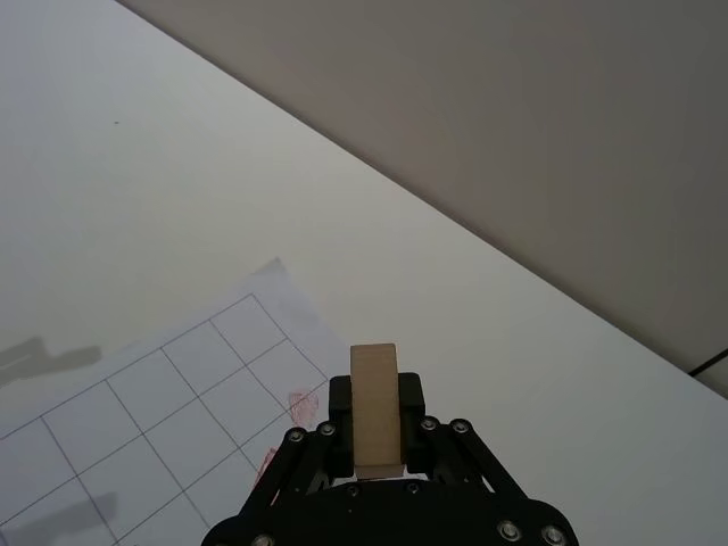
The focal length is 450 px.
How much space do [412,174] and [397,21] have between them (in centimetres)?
12.4

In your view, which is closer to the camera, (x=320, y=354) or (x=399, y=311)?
(x=320, y=354)

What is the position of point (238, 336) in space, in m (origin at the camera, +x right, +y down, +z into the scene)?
(-0.076, 0.039, 0.279)

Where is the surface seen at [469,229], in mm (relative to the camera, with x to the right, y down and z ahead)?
(96, -39, 399)

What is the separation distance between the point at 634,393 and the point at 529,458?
10.3cm

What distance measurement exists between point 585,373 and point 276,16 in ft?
1.308

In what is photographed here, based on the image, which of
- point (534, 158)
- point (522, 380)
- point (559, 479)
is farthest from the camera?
point (534, 158)

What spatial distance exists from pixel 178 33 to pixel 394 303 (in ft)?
1.340

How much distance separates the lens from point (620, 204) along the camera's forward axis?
0.313 meters

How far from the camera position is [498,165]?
35.5 centimetres

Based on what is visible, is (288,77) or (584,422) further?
(288,77)

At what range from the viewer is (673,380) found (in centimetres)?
32.6

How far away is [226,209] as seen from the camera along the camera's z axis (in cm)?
33.6

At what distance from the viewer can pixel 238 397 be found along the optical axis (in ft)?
0.841

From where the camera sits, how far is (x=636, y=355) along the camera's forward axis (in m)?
0.334

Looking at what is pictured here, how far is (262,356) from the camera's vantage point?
274 millimetres

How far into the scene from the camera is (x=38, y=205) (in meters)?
0.309

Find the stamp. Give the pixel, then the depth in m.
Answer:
[375,407], 0.162 m
